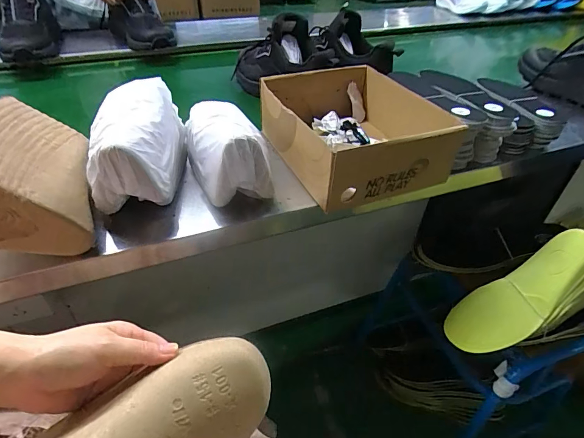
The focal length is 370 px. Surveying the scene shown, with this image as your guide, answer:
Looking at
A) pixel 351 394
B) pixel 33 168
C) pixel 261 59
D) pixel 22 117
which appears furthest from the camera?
pixel 351 394

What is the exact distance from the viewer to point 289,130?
0.547m

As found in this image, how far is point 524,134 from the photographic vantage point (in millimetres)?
624

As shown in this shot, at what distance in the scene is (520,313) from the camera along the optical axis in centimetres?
59.8

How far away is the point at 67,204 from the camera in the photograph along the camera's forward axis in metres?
0.417

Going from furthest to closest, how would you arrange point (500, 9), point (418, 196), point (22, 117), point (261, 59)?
point (500, 9)
point (261, 59)
point (418, 196)
point (22, 117)

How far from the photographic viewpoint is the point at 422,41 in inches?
49.45

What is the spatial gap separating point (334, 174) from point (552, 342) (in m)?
0.486

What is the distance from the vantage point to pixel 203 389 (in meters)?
0.297

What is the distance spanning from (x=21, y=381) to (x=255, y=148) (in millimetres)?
314

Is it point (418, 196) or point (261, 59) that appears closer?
point (418, 196)

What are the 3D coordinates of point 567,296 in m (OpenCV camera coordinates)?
(0.445, 0.125, 0.603)

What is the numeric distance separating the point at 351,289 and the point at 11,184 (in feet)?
2.567

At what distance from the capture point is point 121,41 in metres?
1.140

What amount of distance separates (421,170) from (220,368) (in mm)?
380

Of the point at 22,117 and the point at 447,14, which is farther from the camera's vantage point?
the point at 447,14

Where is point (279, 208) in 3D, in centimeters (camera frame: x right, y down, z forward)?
(-1.8, -1.5, 53.2)

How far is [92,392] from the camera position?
300 mm

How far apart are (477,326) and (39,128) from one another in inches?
27.22

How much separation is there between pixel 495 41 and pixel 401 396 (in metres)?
1.249

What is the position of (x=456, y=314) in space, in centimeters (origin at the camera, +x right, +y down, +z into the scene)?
(27.6, 16.1, 62.5)

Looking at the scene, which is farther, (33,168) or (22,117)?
(22,117)

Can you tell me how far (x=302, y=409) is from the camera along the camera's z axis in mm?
994
